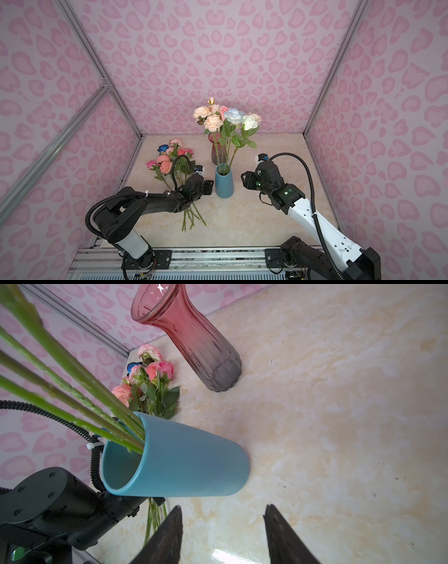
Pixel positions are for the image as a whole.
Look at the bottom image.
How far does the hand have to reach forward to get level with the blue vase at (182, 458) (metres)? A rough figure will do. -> Along the tool axis, the blue vase at (182, 458) sits beyond the tool tip by 0.07 metres.
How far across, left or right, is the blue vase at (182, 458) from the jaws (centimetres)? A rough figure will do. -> The lateral offset of the blue vase at (182, 458) from the gripper fingertips is 4 centimetres to the left.
